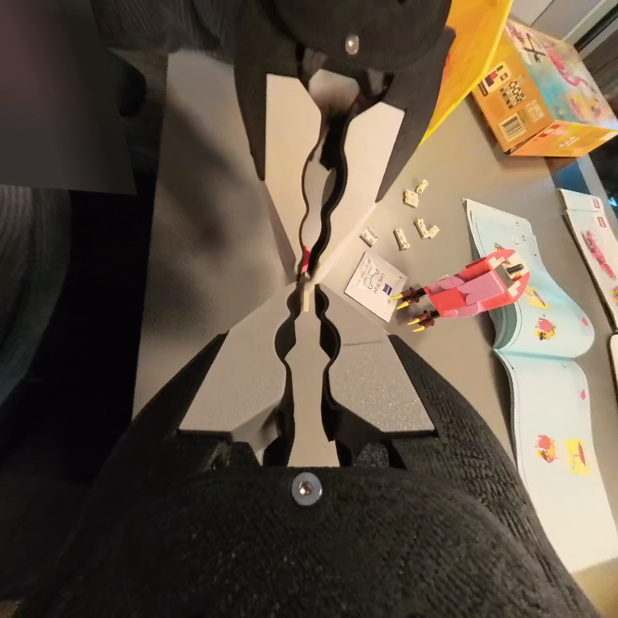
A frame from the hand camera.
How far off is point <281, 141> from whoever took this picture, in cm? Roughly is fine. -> 12cm.
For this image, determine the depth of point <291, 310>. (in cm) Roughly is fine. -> 11cm.
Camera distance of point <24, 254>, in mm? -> 171mm.
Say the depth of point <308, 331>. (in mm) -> 207mm.
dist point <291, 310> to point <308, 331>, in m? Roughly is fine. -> 0.10m.
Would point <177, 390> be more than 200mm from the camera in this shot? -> No.
